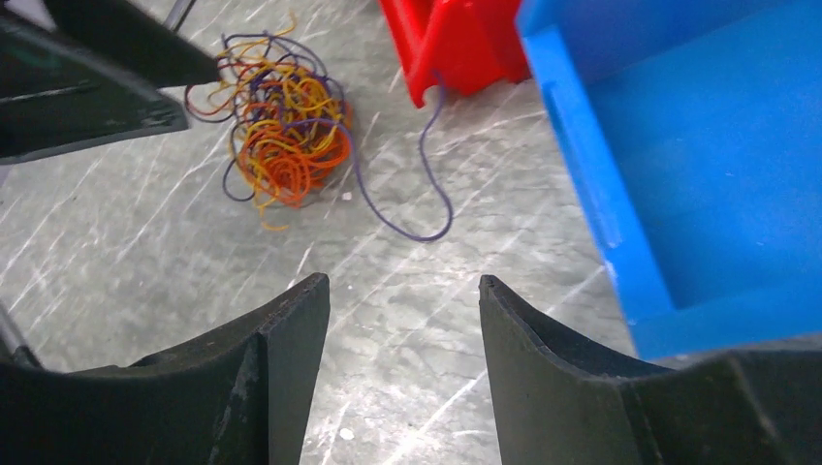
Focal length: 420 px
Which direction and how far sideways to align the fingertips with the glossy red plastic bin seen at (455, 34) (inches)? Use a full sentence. Laterally, the glossy red plastic bin seen at (455, 34) lies away from the gripper tips by 0.9 inches to the right.
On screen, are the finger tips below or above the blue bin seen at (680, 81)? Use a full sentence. In the image, the finger tips are below the blue bin seen at (680, 81).
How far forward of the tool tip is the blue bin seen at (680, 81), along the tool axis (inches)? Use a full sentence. Looking down the gripper's axis, the fingertips are behind the blue bin seen at (680, 81) by 4.1 inches.
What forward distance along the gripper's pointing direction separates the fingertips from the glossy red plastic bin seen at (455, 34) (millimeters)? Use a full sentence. For the fingertips to be even with the glossy red plastic bin seen at (455, 34), the arm must advance 117 millimeters.
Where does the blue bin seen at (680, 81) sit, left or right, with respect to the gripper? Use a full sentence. The blue bin seen at (680, 81) is positioned to the gripper's right.
